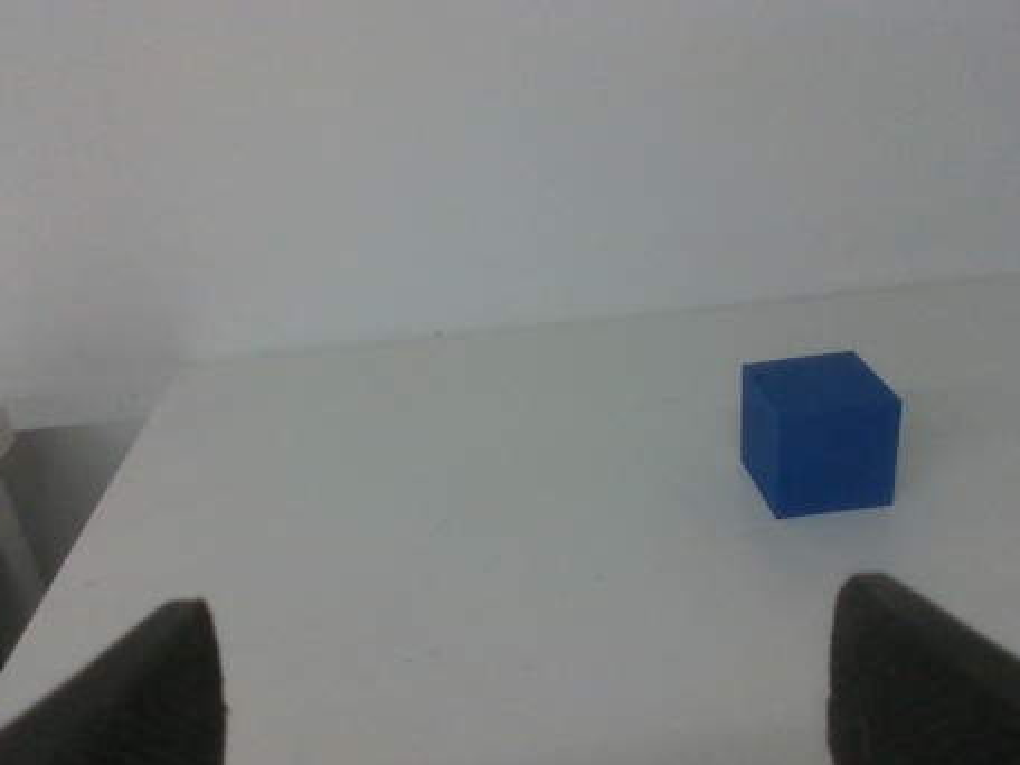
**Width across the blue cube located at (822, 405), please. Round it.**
Just about 7 cm.

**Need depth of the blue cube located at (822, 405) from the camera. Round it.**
Roughly 42 cm from the viewpoint.

